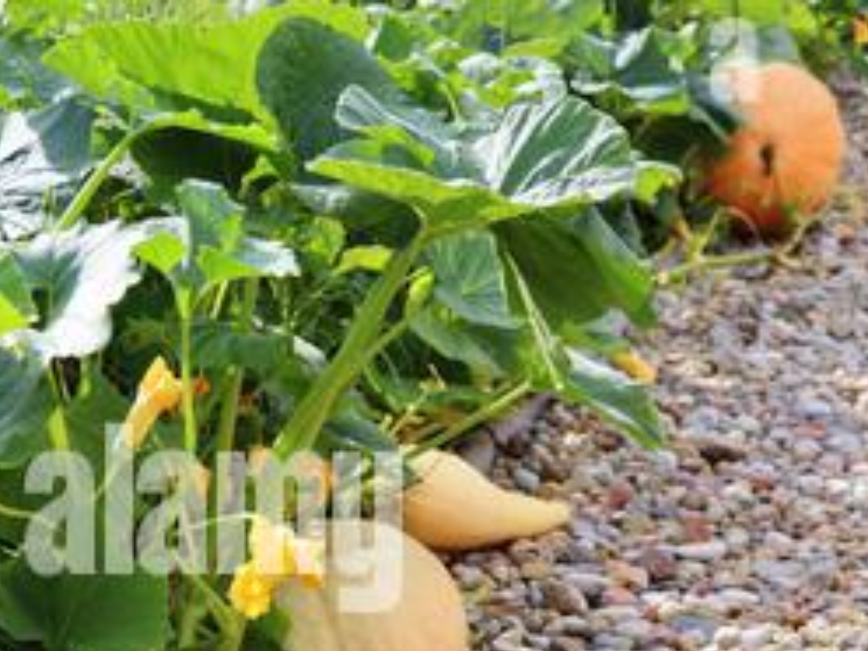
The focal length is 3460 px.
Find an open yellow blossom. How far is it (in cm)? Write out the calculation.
Pixel: (274, 565)
Endpoints: (236, 603), (320, 540)
Size in the image = sqrt((320 - 236)**2 + (603 - 540)**2) = 105 px
Real size ~ 8.1 cm
Depth = focal length * real size / size in the image = 3460 * 8.1 / 105 = 266.9 cm
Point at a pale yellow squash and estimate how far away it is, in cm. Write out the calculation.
Pixel: (470, 509)
Endpoints: (404, 495), (565, 523)
Size in the image = sqrt((565 - 404)**2 + (523 - 495)**2) = 163 px
Real size ~ 17.1 cm
Depth = focal length * real size / size in the image = 3460 * 17.1 / 163 = 363.0 cm
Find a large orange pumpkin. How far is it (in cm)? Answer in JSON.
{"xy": [372, 645], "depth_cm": 307.7}
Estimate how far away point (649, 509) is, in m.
3.903
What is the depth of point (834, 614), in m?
3.598
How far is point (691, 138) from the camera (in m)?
4.798
